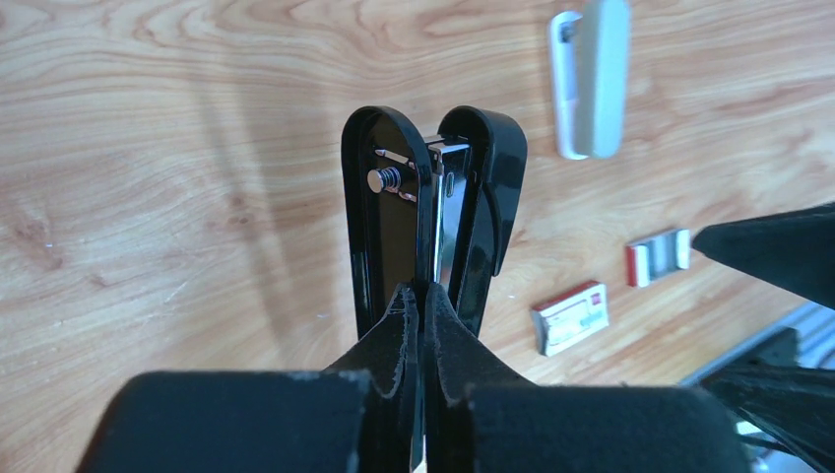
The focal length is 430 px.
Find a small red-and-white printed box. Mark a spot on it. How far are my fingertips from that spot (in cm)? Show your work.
Where the fingertips would meet: at (421, 290), depth ≈ 14.9 cm
Small red-and-white printed box: at (572, 315), depth ≈ 34.1 cm
Forward = object depth − fingertip depth = 34.1 − 14.9 = 19.2 cm
Right of the fingertips ≈ 12.0 cm
Down from the fingertips ≈ 4.3 cm
Distance = √(forward² + right² + down²) = √(19.2² + 12.0² + 4.3²) = 23.0 cm
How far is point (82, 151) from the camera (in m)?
0.206
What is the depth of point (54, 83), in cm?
19.8
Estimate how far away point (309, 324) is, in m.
0.264
